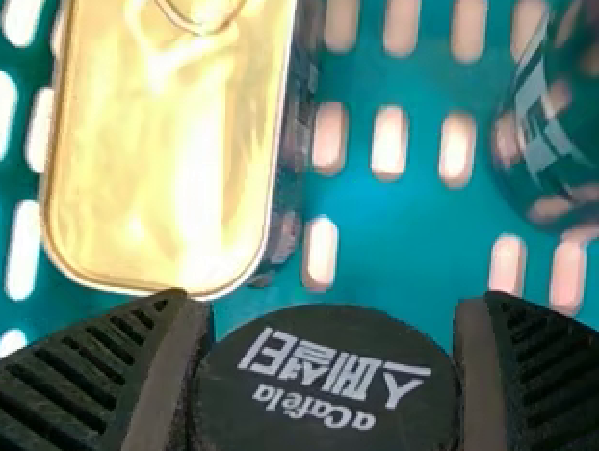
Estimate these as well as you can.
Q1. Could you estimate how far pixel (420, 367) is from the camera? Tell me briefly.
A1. Somewhere near 4.3 in.

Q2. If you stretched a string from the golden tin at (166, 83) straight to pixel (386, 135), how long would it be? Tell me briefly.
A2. approx 2.7 in

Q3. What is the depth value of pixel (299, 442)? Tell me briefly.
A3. 3.9 in.

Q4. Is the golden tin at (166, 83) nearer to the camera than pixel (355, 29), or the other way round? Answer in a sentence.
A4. The golden tin at (166, 83) is the nearer one.

